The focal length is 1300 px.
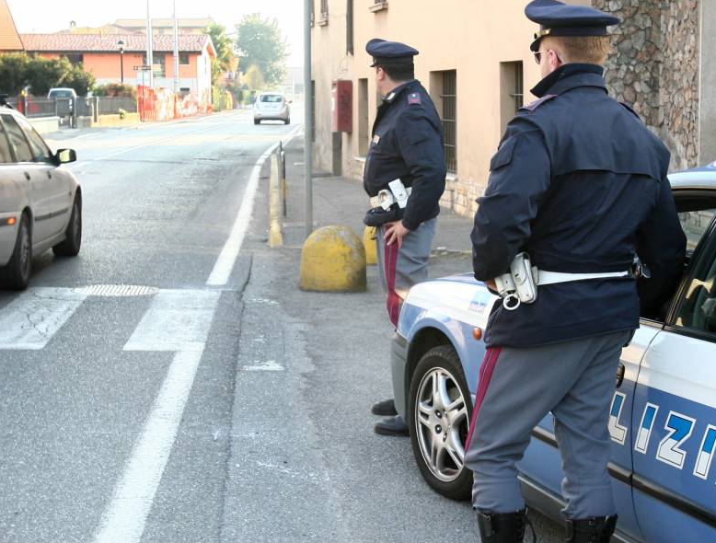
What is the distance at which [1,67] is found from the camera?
68035 mm

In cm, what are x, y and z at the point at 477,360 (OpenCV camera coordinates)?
(45, 33, 491)

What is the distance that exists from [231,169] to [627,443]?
77.9ft

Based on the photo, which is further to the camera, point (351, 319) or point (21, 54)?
point (21, 54)

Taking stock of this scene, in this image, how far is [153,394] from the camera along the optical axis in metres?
7.04

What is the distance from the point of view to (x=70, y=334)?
8.71 metres

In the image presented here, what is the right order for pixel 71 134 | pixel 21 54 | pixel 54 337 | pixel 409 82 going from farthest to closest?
1. pixel 21 54
2. pixel 71 134
3. pixel 54 337
4. pixel 409 82

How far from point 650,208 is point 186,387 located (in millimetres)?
3901

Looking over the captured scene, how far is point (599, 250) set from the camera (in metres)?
3.82

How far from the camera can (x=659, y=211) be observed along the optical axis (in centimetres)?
392

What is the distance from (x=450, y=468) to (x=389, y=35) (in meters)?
17.0

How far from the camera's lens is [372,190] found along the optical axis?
270 inches

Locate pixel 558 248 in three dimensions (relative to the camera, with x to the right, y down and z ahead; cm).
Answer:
(58, -7, 381)

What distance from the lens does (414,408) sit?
5.59m

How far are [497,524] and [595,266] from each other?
83 centimetres

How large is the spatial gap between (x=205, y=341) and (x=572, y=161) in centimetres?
512

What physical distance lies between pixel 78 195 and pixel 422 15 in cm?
813

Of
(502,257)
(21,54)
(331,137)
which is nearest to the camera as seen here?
(502,257)

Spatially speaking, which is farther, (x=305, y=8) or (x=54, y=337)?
(x=305, y=8)

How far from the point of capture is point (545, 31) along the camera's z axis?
3922 mm

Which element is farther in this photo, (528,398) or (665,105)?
(665,105)

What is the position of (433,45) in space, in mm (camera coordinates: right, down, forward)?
(1073, -3246, 18749)

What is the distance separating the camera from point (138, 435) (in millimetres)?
6189
